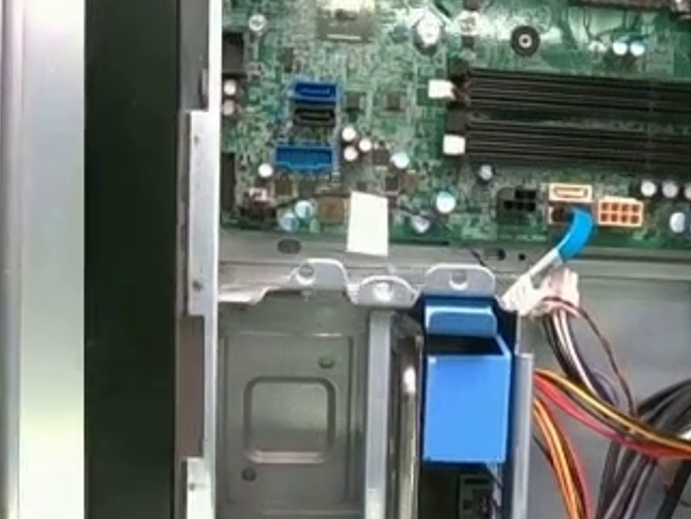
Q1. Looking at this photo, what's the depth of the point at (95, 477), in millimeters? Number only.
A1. 187

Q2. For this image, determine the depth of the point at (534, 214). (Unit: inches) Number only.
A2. 13.7

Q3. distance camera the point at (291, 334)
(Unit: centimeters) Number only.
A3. 36.2

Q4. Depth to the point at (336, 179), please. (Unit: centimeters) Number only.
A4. 34.6

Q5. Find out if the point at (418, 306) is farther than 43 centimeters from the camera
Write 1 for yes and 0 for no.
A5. 0

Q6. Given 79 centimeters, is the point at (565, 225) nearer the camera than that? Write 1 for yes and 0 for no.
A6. 1

